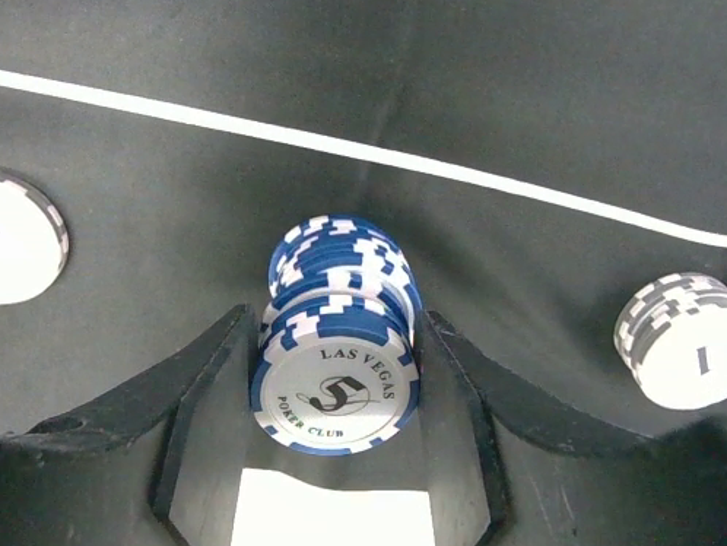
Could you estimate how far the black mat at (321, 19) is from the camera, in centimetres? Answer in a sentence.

I'd estimate 13.8 centimetres.

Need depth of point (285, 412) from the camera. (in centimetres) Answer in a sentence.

The depth is 13.3 centimetres.

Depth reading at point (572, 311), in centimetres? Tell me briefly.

Roughly 19.2 centimetres.

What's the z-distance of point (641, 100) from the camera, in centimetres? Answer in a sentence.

It's about 15.6 centimetres away.

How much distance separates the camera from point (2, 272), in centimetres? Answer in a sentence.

That's 15.9 centimetres.

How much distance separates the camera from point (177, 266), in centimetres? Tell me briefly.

17.0 centimetres.

